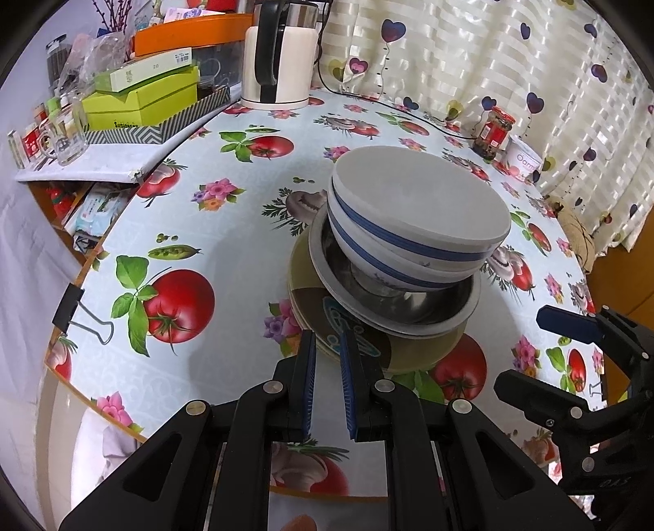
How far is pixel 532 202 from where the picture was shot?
0.416 m

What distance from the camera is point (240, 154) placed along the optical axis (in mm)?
299

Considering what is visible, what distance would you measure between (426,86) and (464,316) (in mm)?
623

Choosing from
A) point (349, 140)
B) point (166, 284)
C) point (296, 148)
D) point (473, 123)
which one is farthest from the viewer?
point (473, 123)

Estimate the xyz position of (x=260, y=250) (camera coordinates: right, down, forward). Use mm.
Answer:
(-58, -21, 220)

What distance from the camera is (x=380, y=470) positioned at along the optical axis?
5.32 inches

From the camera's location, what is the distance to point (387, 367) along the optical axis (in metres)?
0.146

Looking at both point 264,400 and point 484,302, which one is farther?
point 484,302

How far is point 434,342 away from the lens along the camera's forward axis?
15.9 cm

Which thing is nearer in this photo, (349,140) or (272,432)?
(272,432)

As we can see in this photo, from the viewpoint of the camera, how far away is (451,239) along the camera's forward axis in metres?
0.096

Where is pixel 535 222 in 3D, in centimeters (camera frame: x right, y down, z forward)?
(41.9, -10.4, 36.4)

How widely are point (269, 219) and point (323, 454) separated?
0.693 feet

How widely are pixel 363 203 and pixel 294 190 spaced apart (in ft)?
0.607

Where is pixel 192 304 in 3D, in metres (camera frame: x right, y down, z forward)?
(-0.107, 0.024, 0.182)

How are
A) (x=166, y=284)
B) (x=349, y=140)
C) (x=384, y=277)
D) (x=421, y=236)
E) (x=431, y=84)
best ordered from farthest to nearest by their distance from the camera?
(x=431, y=84)
(x=349, y=140)
(x=166, y=284)
(x=384, y=277)
(x=421, y=236)

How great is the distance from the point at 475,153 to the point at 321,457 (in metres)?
0.651

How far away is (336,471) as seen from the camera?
0.132 m

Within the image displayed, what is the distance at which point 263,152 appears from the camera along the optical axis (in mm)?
308

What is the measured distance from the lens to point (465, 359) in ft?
0.629

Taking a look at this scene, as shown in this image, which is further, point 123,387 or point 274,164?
point 274,164

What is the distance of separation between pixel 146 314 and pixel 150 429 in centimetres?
9.4

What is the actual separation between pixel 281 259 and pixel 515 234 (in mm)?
360
